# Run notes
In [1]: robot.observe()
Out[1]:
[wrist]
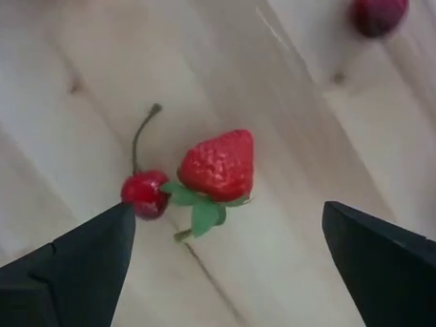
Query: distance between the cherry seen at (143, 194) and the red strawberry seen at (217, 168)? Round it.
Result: ~4 centimetres.
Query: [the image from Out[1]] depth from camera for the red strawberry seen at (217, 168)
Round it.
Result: ~12 centimetres.
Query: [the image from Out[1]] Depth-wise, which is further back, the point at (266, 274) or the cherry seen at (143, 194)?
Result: The point at (266, 274).
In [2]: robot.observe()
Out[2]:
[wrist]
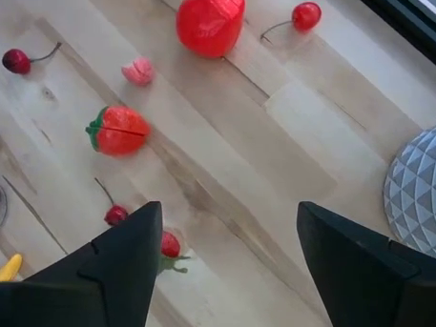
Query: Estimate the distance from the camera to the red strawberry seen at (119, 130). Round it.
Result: ~25 centimetres.
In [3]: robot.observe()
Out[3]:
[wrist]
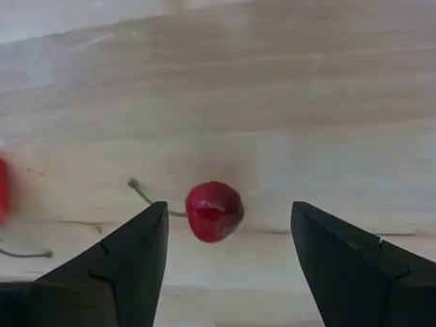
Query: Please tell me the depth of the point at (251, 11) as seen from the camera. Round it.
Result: ~10 centimetres.
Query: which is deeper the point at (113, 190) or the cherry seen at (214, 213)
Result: The point at (113, 190).
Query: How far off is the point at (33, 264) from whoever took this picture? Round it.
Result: ~18 centimetres.
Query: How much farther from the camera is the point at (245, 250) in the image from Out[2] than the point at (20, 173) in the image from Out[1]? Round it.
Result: 12 centimetres.
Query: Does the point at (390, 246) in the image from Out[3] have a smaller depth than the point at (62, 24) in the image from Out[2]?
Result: Yes.
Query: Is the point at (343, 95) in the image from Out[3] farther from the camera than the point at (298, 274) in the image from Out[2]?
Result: No.
